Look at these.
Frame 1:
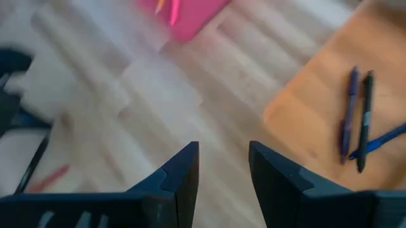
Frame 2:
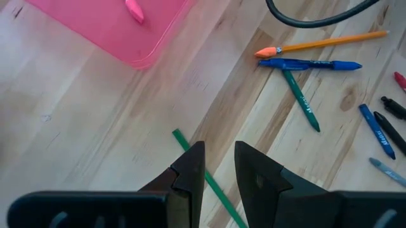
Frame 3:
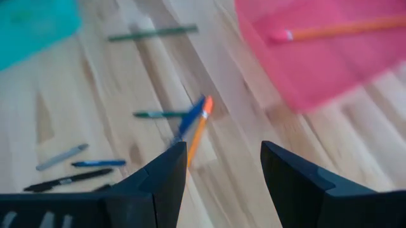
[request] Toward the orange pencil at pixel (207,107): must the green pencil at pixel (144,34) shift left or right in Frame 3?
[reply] right
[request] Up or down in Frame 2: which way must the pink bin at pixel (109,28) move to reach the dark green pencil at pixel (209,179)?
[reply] down
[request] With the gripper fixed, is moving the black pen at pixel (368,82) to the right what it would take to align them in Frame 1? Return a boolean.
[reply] false
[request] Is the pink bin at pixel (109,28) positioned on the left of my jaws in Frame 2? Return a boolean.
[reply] true
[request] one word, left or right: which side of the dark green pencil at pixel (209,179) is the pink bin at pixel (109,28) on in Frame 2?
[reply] left
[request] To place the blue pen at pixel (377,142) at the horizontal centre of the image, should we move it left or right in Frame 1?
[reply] left
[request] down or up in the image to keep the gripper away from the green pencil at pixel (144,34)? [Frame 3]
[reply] down
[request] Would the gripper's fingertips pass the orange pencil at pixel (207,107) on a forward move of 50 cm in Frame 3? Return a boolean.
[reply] true
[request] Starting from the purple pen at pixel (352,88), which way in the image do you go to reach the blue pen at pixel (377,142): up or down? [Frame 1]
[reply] down
